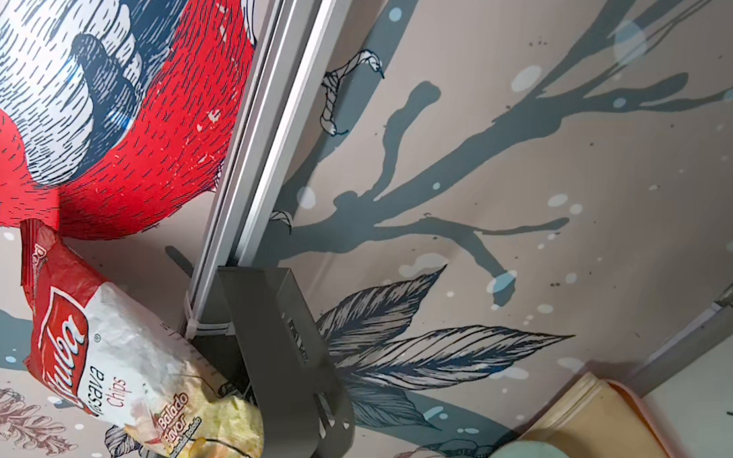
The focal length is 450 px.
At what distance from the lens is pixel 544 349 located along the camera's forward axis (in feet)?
1.704

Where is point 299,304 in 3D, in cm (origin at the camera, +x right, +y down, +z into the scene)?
(-4.7, 4.9, 30.7)

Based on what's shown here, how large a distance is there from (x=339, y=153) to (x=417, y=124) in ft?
0.193

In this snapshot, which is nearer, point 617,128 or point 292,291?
point 292,291

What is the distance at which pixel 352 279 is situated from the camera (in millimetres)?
436

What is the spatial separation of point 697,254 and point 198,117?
1.420 ft

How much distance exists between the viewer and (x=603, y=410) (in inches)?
19.02

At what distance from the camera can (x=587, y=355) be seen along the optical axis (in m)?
0.514

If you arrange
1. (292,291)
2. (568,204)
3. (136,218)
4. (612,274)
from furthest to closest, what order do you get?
(612,274) → (568,204) → (136,218) → (292,291)

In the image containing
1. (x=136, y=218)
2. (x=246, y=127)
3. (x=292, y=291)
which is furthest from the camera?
(x=136, y=218)

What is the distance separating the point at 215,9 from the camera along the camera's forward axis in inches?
10.67

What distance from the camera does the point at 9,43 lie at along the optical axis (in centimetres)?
25.3

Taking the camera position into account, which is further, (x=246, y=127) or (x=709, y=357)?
(x=709, y=357)

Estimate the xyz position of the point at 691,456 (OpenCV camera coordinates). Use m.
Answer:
(0.260, 0.179, 0.424)

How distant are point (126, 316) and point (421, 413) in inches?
15.62

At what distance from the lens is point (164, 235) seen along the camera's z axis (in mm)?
361

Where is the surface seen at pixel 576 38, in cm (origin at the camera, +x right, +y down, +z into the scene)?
(13.1, -11.4, 34.7)

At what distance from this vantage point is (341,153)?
1.164 ft

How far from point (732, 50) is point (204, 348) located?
0.413 metres

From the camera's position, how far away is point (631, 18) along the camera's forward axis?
0.348 m

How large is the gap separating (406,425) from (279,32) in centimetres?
48.3

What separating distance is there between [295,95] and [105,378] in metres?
0.227

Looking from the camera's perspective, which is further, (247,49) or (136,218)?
(136,218)
